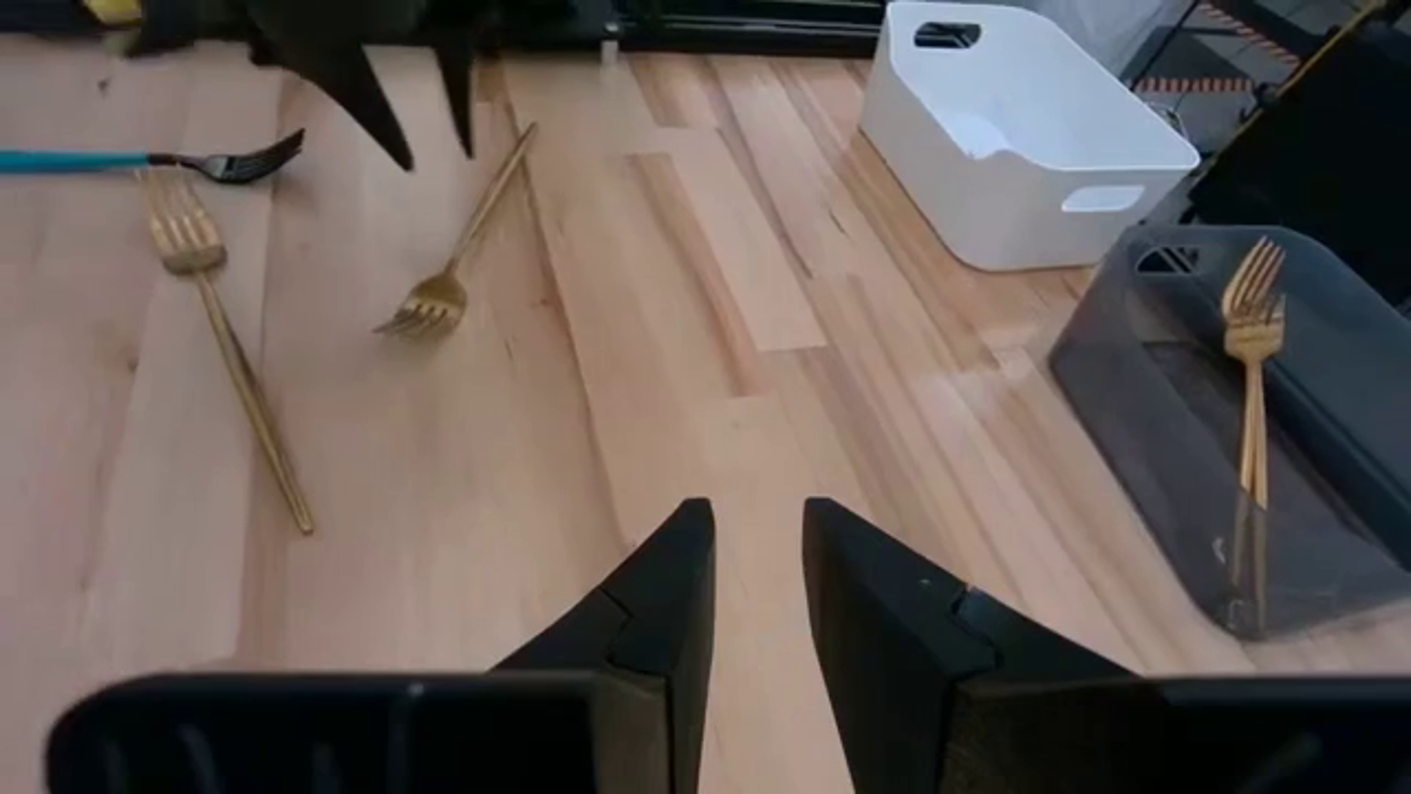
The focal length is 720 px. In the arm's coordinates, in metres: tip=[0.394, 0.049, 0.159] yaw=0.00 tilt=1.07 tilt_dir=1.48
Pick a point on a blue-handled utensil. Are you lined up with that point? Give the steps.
Blue-handled utensil: at (133, 159)
Where the gripper would land if lowered vertically: (651, 785)
Gap right in the picture ≈ -0.287 m
Gap up in the picture ≈ 0.277 m
Picture right, in the arm's axes = (cos(yaw), sin(yaw)) = (cos(0.00), sin(0.00)) = (1.000, 0.000)
Picture up, in the arm's axes = (-sin(yaw), cos(yaw)) = (0.000, 1.000)
Move = gap right · picture right + gap up · picture up = -0.287 · (1.000, 0.000) + 0.277 · (0.000, 1.000) = (-0.287, 0.277) m
Goal = tip + move = (0.394, 0.049) + (-0.287, 0.277) = (0.107, 0.326) m
Length of the move = √((-0.287)² + 0.277²) = 0.399 m
Lined up (within 0.02 m)? 0.399 ≥ 0.02, so no
